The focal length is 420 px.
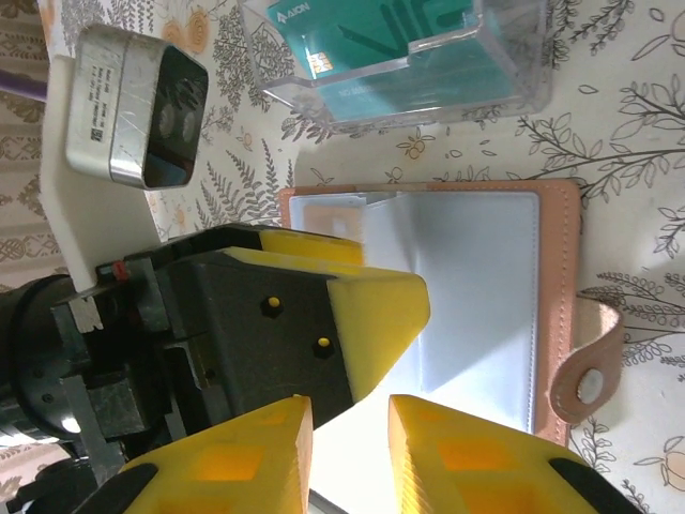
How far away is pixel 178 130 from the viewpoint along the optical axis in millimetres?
136

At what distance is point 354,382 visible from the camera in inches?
4.43

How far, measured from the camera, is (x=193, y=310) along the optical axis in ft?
0.37

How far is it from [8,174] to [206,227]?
46.9 cm

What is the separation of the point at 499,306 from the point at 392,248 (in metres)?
0.05

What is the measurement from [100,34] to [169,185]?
4.6cm

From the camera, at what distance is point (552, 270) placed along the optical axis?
0.468 ft

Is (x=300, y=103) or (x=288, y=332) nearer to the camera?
(x=288, y=332)

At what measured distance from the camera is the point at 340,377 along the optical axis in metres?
0.11

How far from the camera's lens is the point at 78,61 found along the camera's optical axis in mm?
115

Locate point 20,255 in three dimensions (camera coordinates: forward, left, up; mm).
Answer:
(608, 478, 2)

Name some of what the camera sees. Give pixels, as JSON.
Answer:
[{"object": "clear box", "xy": [428, 102]}]

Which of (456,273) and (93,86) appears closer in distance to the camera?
(93,86)

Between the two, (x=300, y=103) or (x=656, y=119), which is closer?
(x=656, y=119)

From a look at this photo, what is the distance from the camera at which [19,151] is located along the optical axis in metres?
0.60

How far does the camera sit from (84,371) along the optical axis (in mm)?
107

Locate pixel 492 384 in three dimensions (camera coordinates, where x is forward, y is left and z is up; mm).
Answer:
(164, -58, -50)

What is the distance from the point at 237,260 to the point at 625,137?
4.84 inches
